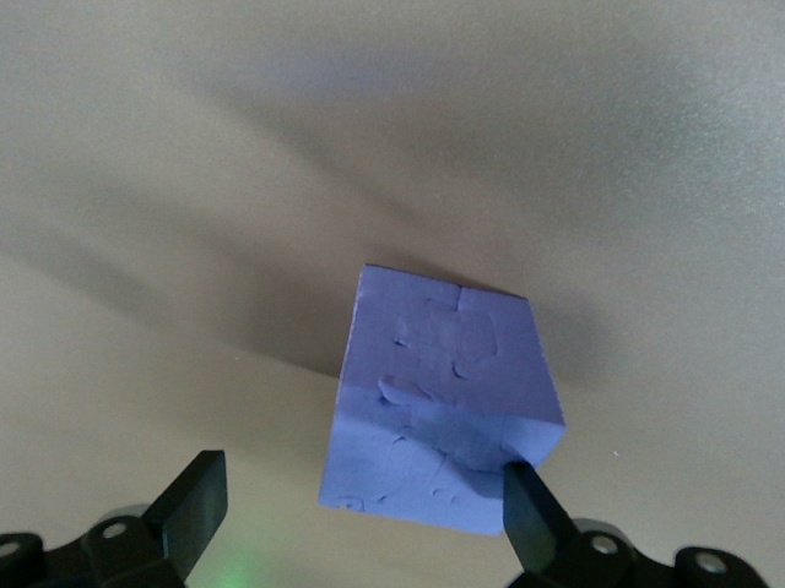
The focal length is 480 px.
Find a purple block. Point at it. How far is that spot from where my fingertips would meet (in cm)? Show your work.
Where the fingertips would meet: at (366, 478), depth ~ 16.4 cm
Purple block: at (448, 397), depth ~ 12.7 cm
Ahead = object depth - fingertip depth = 12.7 - 16.4 = -3.7 cm
Right of the fingertips ~ 2.4 cm
Down from the fingertips ~ -3.6 cm
Total distance = sqrt(ahead**2 + right**2 + down**2) = sqrt((-3.7)**2 + 2.4**2 + (-3.6)**2) = 5.7 cm
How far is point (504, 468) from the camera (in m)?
0.139
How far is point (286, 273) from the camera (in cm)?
17.6
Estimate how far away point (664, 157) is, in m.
0.142
